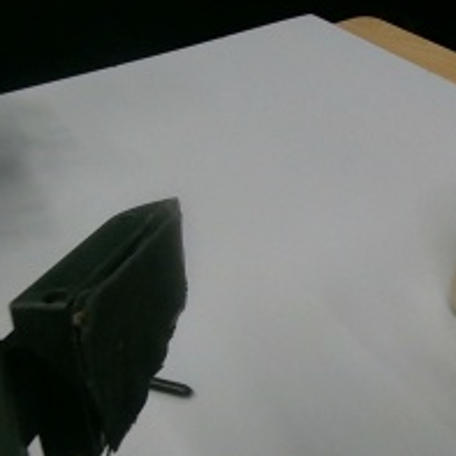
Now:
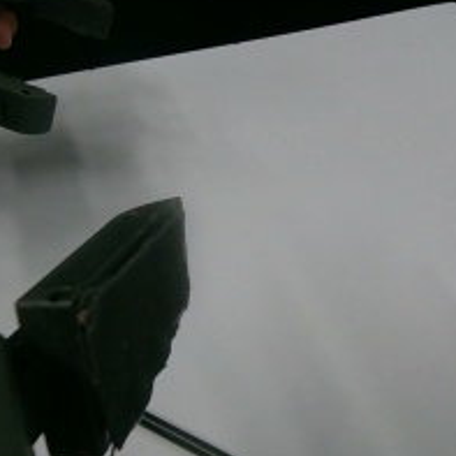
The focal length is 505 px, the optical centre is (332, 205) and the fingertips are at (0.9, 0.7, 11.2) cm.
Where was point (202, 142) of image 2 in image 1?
[87, 149]
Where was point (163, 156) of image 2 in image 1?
[52, 164]
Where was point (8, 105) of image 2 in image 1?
out of view
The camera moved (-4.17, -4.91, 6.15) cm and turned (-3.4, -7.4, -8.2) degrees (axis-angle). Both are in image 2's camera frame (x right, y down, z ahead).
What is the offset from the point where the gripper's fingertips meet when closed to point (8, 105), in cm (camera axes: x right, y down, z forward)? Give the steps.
In image 1: out of view, so can't triangulate
Depth ~ 21.7 cm
Right of the camera ~ -14.1 cm
Down from the camera ~ -4.3 cm
From the fingertips = (right, down, depth) - fingertips = (-14.1, -4.3, 21.7) - (0.9, 0.7, 11.2) = (-15.0, -5.0, 10.5) cm
Would the fingertips close on that exact spot? no
